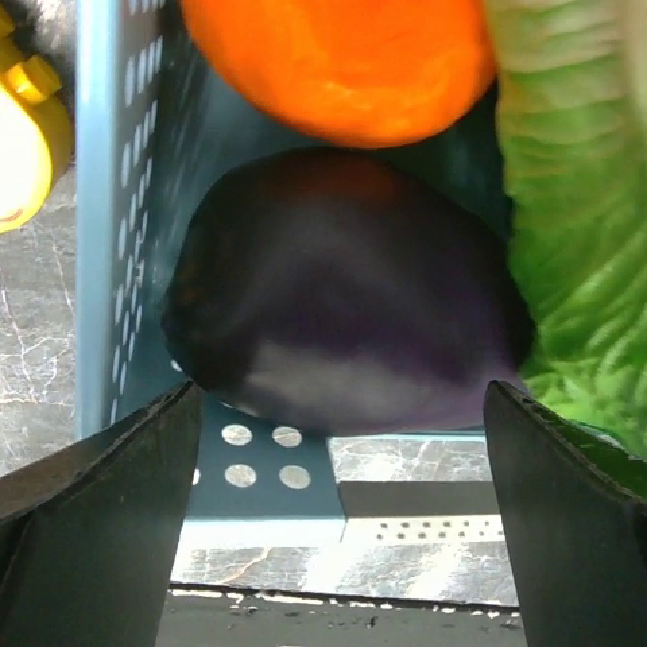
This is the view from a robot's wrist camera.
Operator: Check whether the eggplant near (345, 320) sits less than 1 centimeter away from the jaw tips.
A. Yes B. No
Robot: B
